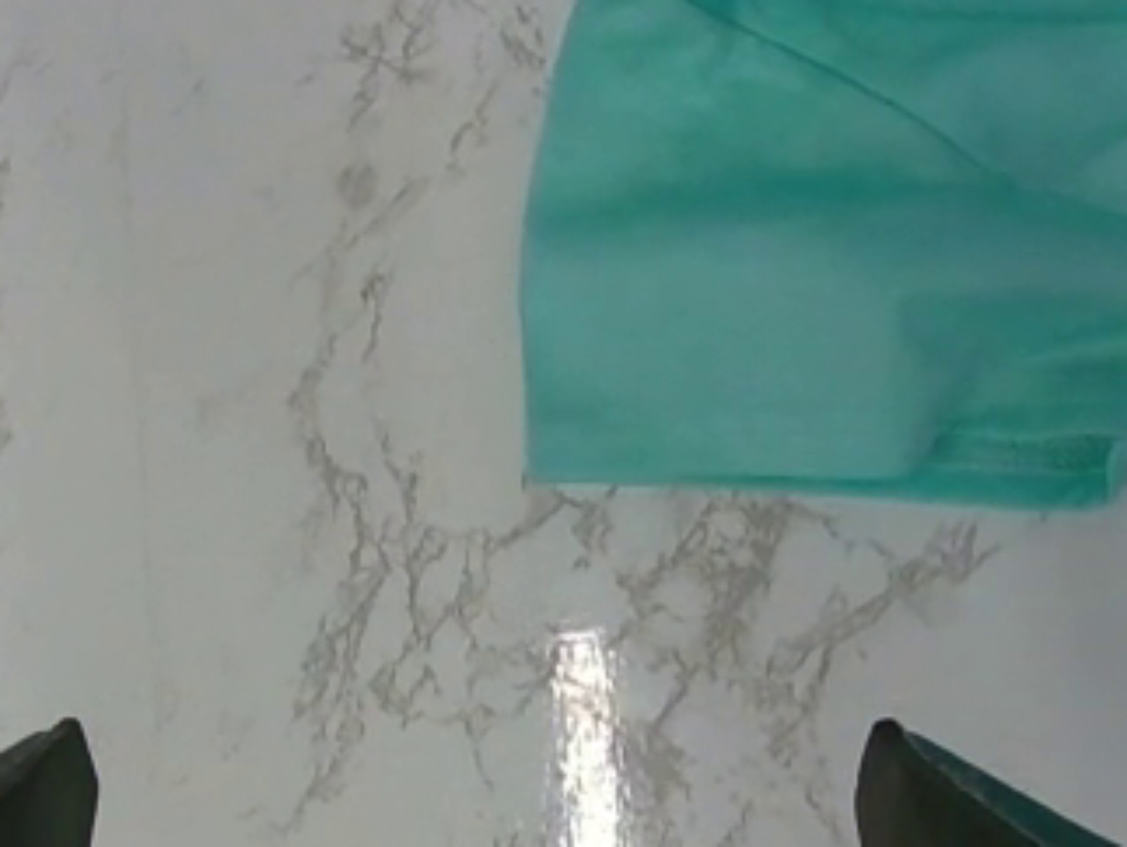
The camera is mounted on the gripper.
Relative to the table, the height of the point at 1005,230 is 15 mm.
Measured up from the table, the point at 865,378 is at 22 mm.
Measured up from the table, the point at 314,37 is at 0 mm.
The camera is 334 mm above the table.
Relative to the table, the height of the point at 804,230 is 18 mm.
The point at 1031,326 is 16 mm above the table.
